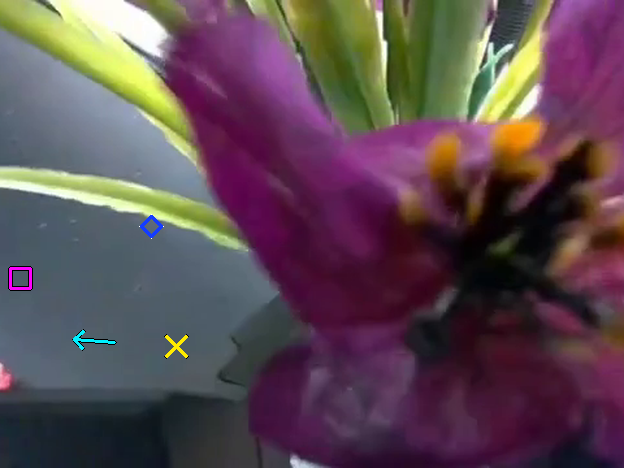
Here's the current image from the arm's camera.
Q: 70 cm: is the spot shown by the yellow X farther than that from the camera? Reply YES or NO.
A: NO
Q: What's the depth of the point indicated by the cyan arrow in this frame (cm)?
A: 27.7
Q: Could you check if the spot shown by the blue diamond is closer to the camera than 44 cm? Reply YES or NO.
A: YES
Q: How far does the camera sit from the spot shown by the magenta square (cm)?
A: 29.7
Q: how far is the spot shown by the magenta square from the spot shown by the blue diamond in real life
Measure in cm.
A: 8.8
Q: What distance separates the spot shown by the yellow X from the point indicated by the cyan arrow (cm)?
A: 6.1
